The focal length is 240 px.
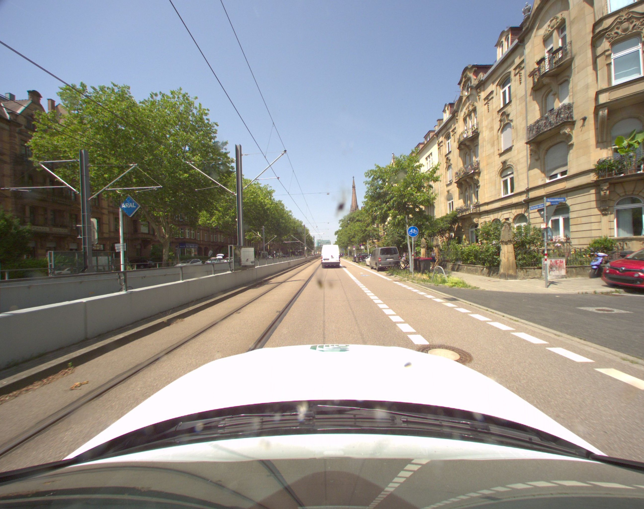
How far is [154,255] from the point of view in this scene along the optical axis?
39673mm

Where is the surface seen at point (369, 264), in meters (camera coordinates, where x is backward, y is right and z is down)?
(-26.90, 4.77, 1.24)

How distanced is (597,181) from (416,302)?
1319cm

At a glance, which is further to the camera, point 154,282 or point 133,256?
point 133,256

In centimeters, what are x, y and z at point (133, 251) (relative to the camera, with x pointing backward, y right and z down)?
(-3944, -3158, -32)

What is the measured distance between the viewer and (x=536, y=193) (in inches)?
644

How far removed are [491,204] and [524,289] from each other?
14791 mm

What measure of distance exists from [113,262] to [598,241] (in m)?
25.7

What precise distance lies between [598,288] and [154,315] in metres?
14.5

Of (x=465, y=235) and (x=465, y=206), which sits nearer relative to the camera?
(x=465, y=206)

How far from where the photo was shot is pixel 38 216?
2656cm

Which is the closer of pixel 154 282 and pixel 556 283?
pixel 556 283

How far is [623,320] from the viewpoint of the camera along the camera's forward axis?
5.21 m

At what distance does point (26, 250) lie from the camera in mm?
21333

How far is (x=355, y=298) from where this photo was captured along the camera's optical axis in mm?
8401

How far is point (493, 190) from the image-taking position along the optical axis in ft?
68.2

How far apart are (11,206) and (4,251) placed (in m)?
9.59

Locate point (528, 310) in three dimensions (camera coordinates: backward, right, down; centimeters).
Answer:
(-618, 519, 145)

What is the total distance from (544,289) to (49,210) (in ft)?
142

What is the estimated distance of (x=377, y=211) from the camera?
15.3m

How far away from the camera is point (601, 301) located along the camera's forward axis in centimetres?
724

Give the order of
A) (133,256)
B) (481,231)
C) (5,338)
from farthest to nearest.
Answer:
(133,256) → (481,231) → (5,338)

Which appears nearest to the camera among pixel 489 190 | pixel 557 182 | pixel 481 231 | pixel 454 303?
pixel 454 303
